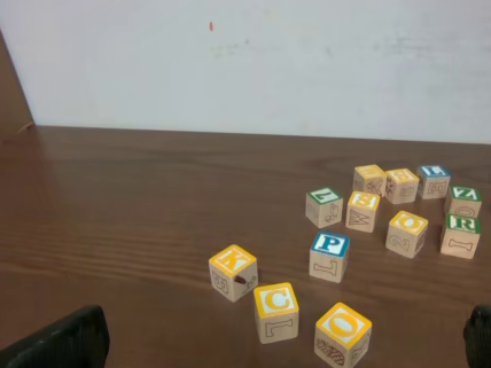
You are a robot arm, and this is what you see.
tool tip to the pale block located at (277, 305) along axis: 14.0 centimetres
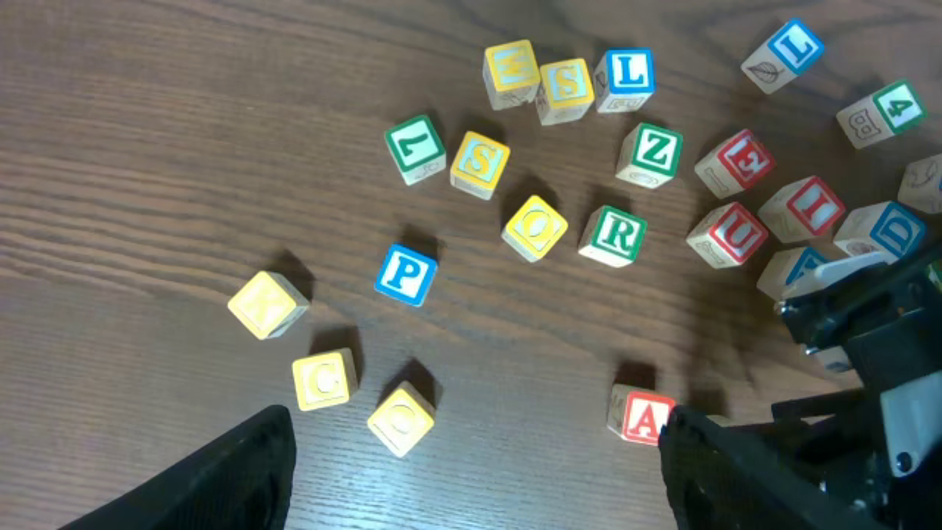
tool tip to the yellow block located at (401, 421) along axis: 14.3 centimetres
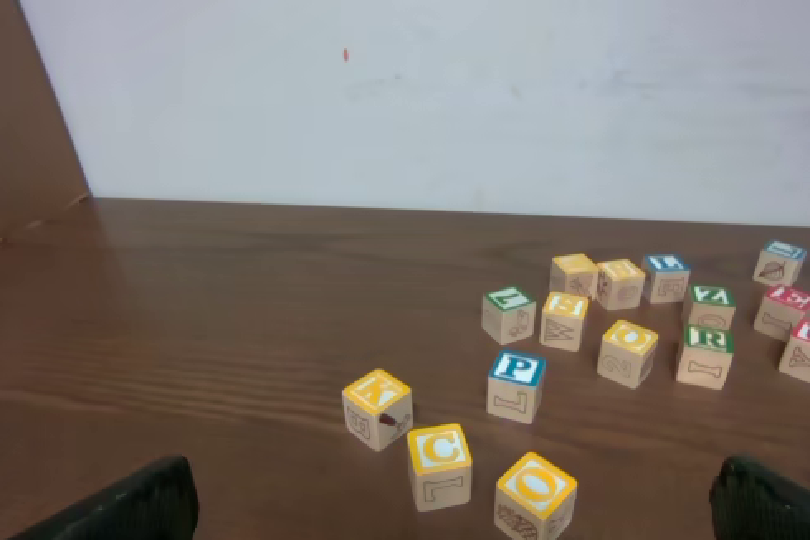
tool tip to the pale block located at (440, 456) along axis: 14.0 centimetres
